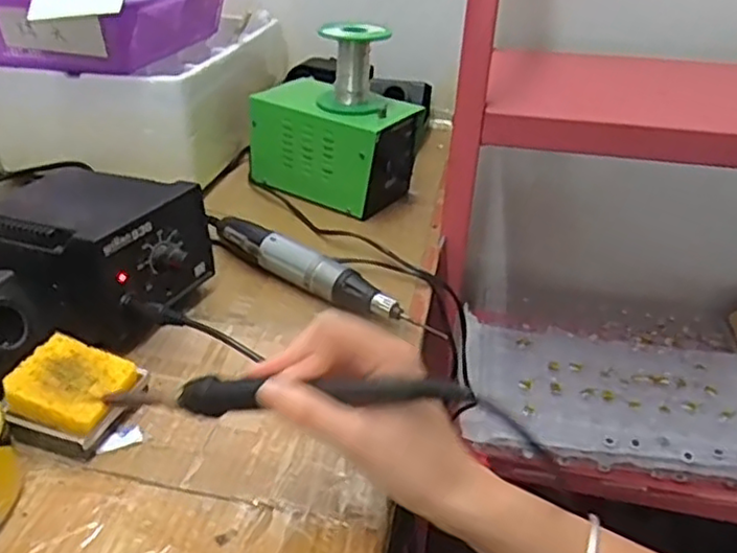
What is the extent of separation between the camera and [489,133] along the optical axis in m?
0.62

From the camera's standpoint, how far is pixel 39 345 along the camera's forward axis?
17.04 inches

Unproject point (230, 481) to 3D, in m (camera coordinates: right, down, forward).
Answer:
(-0.079, 0.118, 0.398)

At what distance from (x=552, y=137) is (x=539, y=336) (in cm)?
34.1

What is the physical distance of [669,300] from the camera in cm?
103.8

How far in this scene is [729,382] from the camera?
834 mm

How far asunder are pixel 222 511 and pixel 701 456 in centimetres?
55.2

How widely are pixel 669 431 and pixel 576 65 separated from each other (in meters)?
0.41

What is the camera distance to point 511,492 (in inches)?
13.70

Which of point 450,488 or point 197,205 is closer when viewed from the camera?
point 450,488

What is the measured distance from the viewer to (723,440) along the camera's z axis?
0.75 meters

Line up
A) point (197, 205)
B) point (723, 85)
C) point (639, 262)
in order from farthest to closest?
point (639, 262), point (723, 85), point (197, 205)

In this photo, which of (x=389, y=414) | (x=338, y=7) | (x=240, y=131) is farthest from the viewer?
(x=338, y=7)

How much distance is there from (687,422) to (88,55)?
70.9 cm

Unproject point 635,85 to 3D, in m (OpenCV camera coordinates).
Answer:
(0.276, -0.199, 0.749)

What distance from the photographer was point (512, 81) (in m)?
0.80

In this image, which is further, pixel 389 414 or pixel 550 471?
pixel 550 471

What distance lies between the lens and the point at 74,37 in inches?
24.47

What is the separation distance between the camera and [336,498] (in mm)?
392

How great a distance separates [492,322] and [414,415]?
61.3 cm

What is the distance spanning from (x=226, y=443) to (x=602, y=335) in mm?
612

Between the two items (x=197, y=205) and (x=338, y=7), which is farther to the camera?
(x=338, y=7)

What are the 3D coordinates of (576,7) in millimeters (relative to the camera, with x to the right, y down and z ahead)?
(290, -376, 1002)
